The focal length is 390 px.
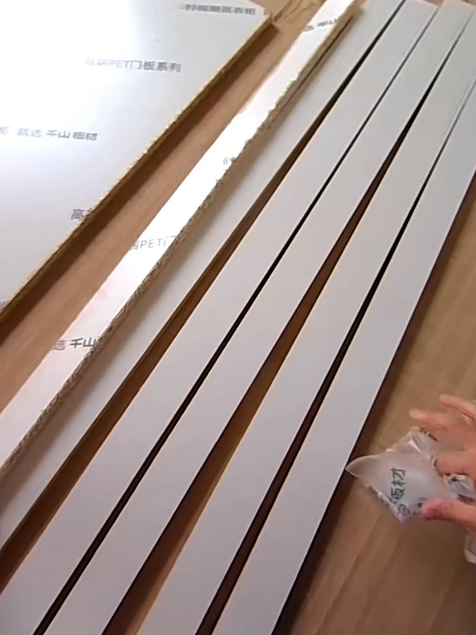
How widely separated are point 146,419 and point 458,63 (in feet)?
2.535

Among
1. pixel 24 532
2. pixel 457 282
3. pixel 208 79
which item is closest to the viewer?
pixel 24 532

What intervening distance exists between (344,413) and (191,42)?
67.9cm

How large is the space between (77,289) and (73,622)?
42.3cm

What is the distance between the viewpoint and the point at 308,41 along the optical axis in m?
0.692

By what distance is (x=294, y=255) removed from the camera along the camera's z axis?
22.60 inches

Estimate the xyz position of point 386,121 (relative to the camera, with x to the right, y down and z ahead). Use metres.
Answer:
(0.240, -0.318, 0.644)

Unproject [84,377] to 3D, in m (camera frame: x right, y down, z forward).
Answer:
(-0.207, 0.081, 0.509)

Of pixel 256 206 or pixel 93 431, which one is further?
pixel 256 206

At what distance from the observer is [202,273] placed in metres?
0.563

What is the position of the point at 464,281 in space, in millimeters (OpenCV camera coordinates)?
(331, -51, 576)

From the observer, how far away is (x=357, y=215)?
0.596 metres

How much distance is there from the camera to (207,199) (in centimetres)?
58.7

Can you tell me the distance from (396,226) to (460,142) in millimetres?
196

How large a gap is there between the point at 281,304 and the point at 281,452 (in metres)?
0.200

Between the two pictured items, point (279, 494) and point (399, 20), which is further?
point (399, 20)

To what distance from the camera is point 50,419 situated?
49.1 cm

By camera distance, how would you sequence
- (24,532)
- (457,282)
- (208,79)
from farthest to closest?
1. (208,79)
2. (457,282)
3. (24,532)

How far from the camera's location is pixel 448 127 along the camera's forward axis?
0.645 m

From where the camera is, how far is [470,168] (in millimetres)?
625

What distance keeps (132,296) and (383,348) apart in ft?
1.159

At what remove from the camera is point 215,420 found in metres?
0.503

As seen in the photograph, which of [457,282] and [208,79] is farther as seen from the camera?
[208,79]
